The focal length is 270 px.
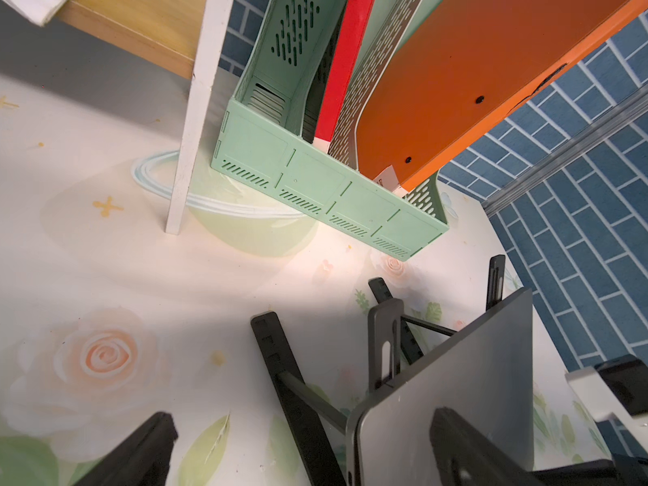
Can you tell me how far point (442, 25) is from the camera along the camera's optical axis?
0.386 metres

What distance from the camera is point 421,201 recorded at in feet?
1.536

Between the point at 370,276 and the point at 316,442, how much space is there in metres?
0.210

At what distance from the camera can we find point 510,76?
28.9 cm

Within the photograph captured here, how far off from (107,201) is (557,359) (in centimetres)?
79.4

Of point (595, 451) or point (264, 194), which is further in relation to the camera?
point (595, 451)

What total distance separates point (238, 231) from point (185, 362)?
14.0 centimetres

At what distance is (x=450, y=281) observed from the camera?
1.645 feet

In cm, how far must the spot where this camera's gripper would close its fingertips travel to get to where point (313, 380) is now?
19.1

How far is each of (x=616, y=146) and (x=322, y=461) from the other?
0.826 meters

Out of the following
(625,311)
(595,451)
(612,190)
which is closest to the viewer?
(595,451)

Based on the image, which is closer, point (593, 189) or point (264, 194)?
point (264, 194)

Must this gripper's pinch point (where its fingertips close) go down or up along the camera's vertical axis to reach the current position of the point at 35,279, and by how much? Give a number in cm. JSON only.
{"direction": "up", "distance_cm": 2.9}

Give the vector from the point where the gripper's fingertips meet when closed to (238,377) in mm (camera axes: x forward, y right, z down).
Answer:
(139, -69, 57)

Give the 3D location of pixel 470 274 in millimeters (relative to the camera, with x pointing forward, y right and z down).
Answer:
(559, 287, 60)

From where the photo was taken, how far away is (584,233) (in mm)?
650

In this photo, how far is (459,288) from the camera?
0.506m

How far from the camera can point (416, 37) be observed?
421 millimetres

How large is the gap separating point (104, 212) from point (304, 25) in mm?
388

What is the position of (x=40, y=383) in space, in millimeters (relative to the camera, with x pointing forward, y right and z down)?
(162, -189, 87)

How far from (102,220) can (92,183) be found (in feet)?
0.137

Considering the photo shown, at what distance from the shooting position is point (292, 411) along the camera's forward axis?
0.239 meters

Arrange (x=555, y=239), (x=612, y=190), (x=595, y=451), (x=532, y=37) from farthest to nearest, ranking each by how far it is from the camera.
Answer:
(x=555, y=239)
(x=612, y=190)
(x=595, y=451)
(x=532, y=37)

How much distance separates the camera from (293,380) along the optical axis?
0.765 ft

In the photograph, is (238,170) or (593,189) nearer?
(238,170)

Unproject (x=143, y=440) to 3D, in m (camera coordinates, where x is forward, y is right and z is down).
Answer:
(0.068, -0.049, 0.050)

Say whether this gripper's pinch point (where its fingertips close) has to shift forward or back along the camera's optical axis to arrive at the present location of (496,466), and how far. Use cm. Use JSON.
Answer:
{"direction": "back", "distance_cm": 2.5}
